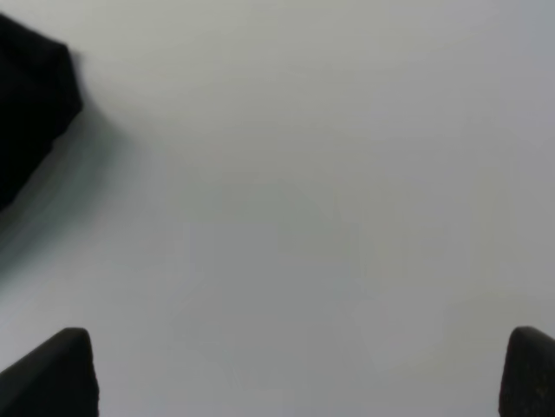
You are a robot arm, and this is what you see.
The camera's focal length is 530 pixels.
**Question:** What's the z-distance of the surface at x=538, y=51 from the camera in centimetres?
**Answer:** 40.7

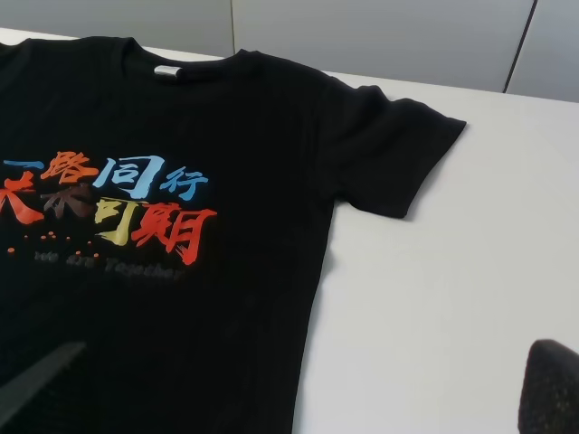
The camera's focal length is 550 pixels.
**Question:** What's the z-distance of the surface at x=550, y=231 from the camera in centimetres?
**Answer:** 50.8

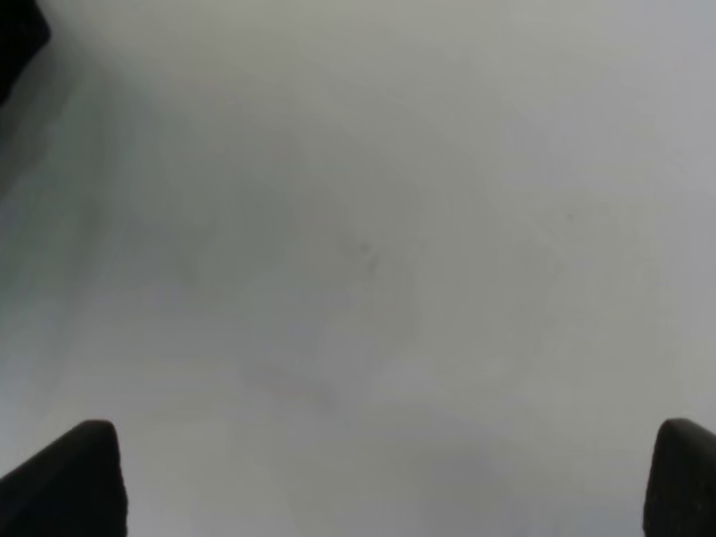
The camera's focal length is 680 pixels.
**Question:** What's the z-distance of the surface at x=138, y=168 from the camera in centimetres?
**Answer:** 19.8

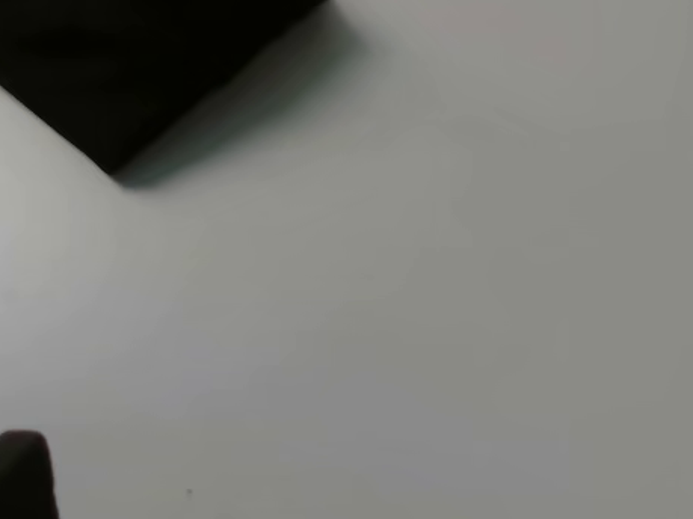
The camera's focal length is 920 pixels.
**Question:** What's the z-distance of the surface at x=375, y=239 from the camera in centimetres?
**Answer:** 42.7

